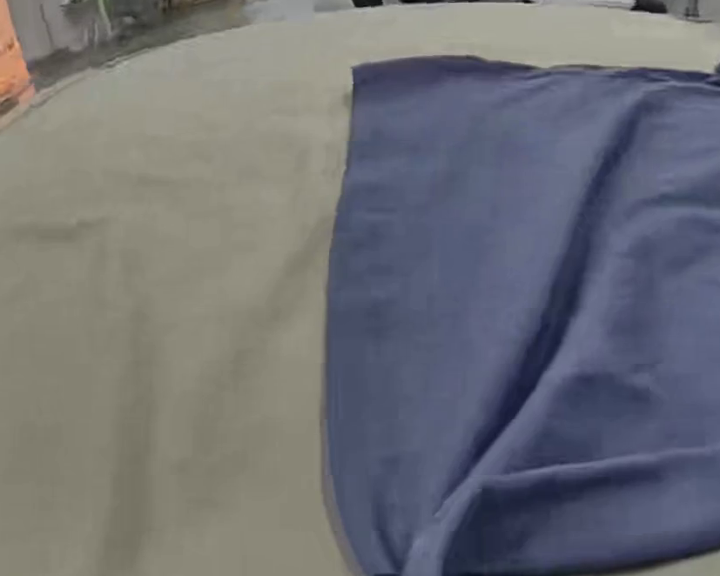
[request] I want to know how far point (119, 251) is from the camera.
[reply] 26.5 cm
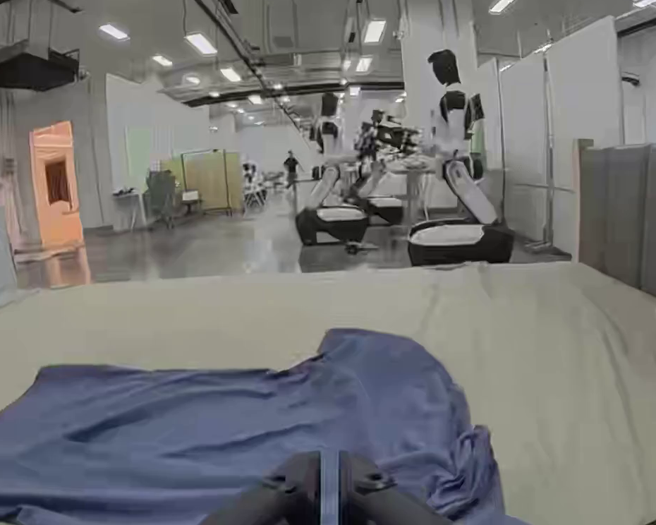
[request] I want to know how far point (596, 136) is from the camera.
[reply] 231.0 cm
